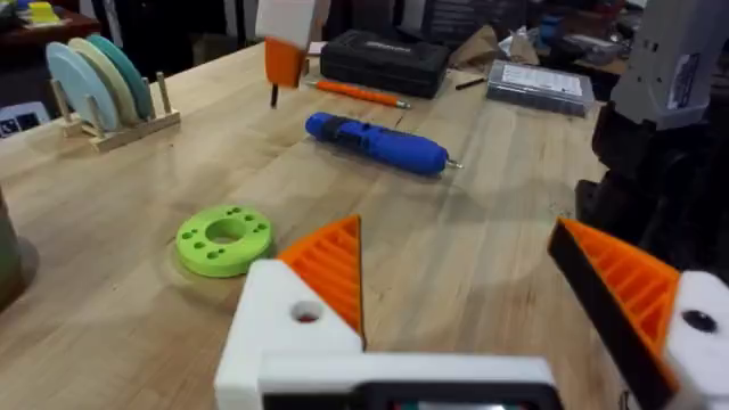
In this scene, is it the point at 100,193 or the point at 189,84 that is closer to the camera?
the point at 100,193

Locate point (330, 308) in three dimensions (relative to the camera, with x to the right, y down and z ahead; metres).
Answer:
(-0.010, 0.032, 0.135)

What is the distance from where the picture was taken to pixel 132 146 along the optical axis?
541 mm

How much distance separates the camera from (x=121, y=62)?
511 millimetres

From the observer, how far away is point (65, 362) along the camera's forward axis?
0.295 m

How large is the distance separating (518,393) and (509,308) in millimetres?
290

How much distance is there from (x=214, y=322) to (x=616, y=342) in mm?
283

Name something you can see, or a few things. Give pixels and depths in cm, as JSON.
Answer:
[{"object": "holder", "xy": [134, 131], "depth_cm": 55.0}]

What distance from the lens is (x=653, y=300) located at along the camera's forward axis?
158mm

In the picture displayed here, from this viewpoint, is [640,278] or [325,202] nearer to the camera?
[640,278]

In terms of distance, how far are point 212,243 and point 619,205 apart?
0.403 meters

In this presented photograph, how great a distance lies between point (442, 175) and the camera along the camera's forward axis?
21.95 inches

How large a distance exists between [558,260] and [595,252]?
15mm

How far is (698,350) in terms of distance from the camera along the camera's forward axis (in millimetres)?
129

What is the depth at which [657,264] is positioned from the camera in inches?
6.57

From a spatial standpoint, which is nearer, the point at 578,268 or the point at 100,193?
the point at 578,268

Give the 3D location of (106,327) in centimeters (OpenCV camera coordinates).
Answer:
(-19.8, 9.2, 32.2)

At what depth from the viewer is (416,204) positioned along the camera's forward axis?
19.57 inches
